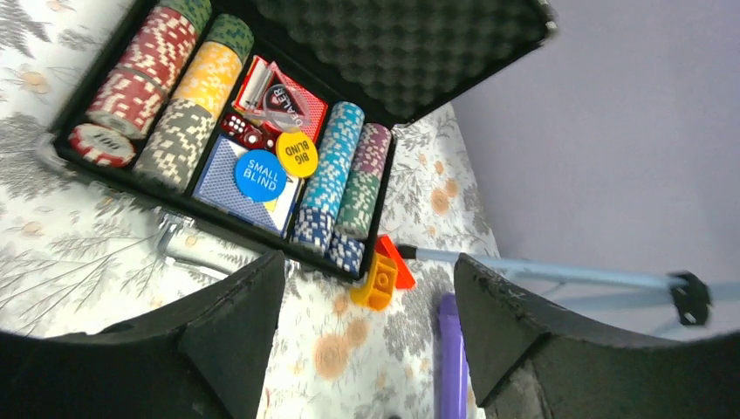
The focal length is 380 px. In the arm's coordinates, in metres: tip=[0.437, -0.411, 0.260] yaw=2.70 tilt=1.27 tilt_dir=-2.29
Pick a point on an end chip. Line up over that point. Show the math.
End chip: pixel (99, 143)
Going straight down, the gripper lands at: (188, 295)
Offset right in the image: about -0.087 m
Offset up in the image: about 0.104 m
Image right, in the arm's axes = (cos(yaw), sin(yaw)) = (cos(2.70), sin(2.70)) = (-0.904, 0.427)
Image up, in the arm's axes = (-sin(yaw), cos(yaw)) = (-0.427, -0.904)
Move = offset right * image right + offset up * image up = -0.087 * (-0.904, 0.427) + 0.104 * (-0.427, -0.904) = (0.034, -0.131) m
Goal = tip + move = (0.437, -0.411) + (0.034, -0.131) = (0.471, -0.542) m
Distance to move = sqrt(0.034^2 + (-0.131)^2) = 0.135 m
Lined up already (within 0.02 m)? 0.135 >= 0.02, so no
